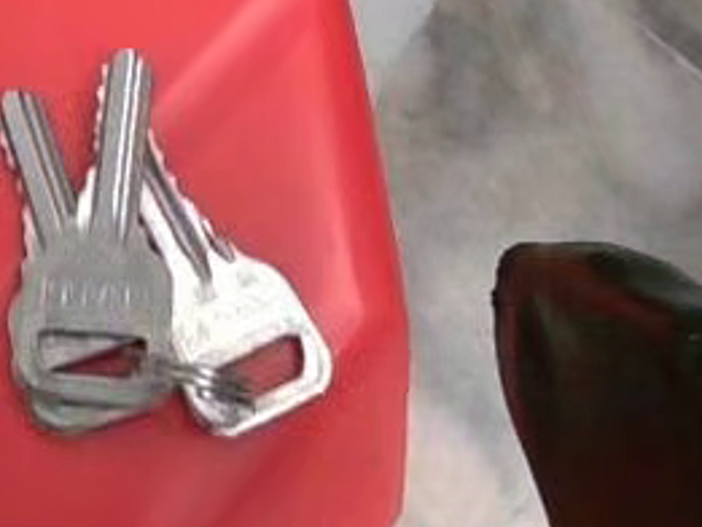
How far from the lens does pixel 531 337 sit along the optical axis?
0.330ft

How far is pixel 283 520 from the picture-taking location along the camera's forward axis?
5.37 inches

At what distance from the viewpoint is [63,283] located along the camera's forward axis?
0.413 feet

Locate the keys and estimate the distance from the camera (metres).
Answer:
[98, 289], 0.126 metres

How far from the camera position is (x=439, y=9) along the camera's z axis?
690mm

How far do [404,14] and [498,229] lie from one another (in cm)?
14.9

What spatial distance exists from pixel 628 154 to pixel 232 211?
57.7cm

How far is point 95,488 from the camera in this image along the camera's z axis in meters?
0.124

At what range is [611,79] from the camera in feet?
2.294

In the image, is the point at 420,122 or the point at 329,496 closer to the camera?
the point at 329,496

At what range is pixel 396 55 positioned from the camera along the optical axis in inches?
26.51

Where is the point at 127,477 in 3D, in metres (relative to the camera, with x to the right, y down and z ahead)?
(-0.026, 0.025, 0.125)

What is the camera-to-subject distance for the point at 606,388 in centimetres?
8.5

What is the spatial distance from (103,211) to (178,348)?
0.064 ft

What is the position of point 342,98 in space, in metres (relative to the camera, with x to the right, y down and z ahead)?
(-0.001, -0.022, 0.147)

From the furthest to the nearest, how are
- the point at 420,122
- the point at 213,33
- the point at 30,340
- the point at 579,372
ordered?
the point at 420,122
the point at 213,33
the point at 30,340
the point at 579,372

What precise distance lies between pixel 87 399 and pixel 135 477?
11 mm
